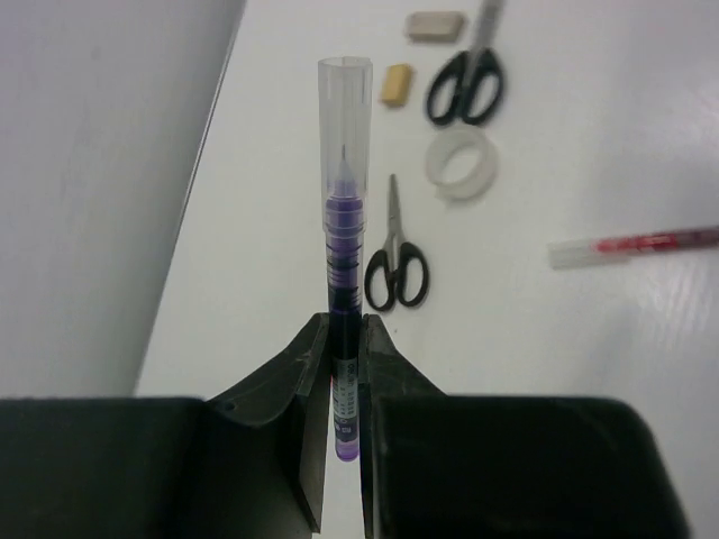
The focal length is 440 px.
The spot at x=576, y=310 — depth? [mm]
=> Looks like 259 mm.
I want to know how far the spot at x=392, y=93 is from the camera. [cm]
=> Roughly 37.3 cm.
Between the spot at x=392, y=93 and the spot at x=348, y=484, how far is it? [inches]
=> I'd say 12.6 in.
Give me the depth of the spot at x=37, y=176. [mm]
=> Depth: 533 mm.
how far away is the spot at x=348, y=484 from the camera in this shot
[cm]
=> It's 33.9 cm away.
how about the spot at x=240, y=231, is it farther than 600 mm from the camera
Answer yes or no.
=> no
